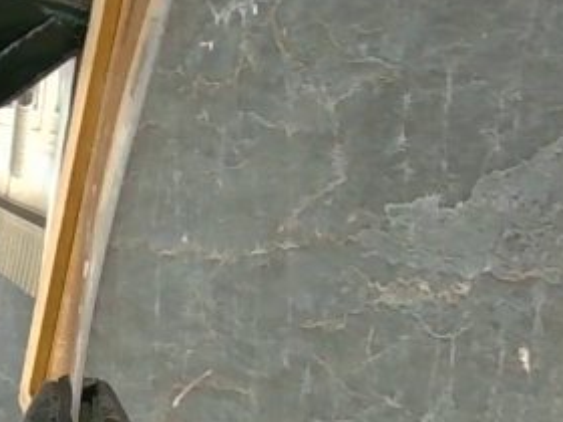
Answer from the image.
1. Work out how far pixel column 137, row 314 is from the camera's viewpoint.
37.7 centimeters
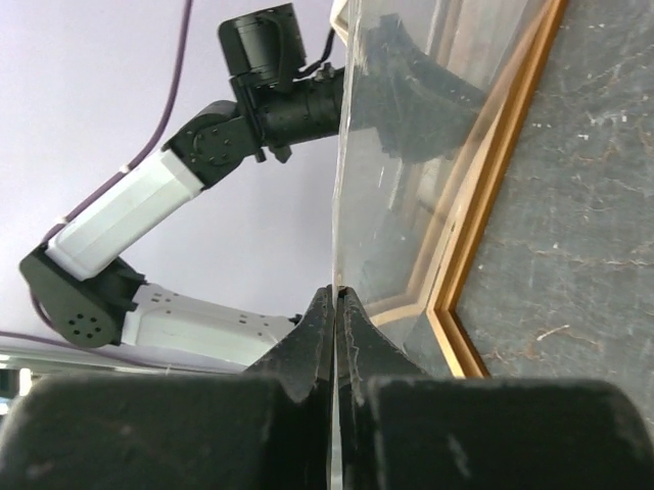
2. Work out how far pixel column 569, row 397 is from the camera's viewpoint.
3.2 centimeters
